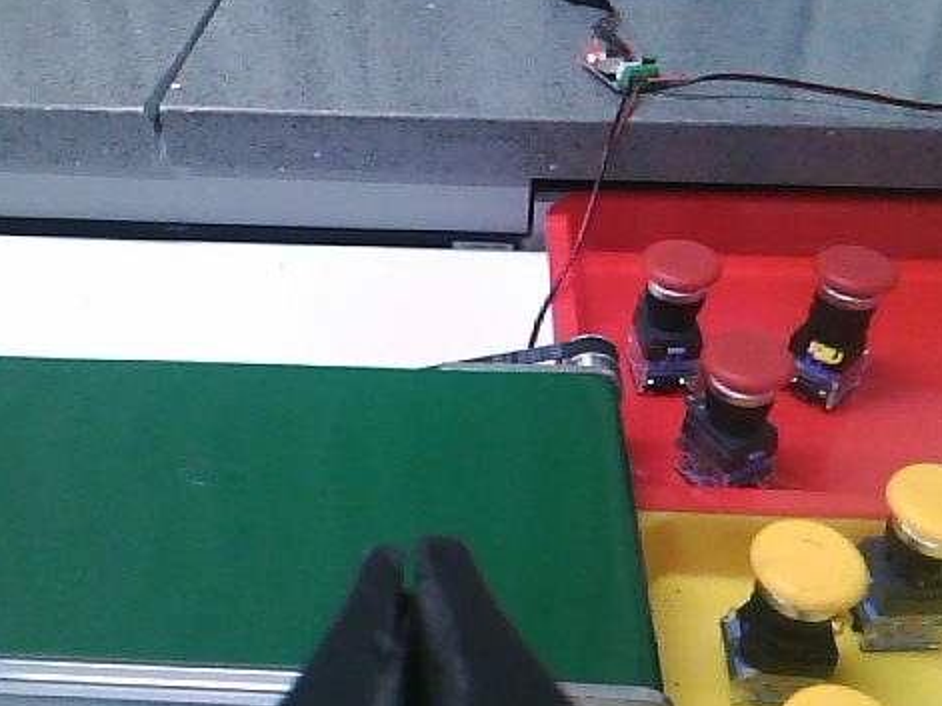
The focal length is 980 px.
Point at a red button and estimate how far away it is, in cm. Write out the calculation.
Position in the image: (679, 265)
Edges: (645, 267), (721, 267)
Size in pixels = 721 - 645 = 76 px
Actual size ~ 3.5 cm
Depth = focal length * actual size / size in pixels = 980 * 3.5 / 76 = 45.1 cm
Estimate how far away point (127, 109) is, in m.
0.56
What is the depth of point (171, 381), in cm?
42.3
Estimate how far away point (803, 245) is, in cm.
59.6
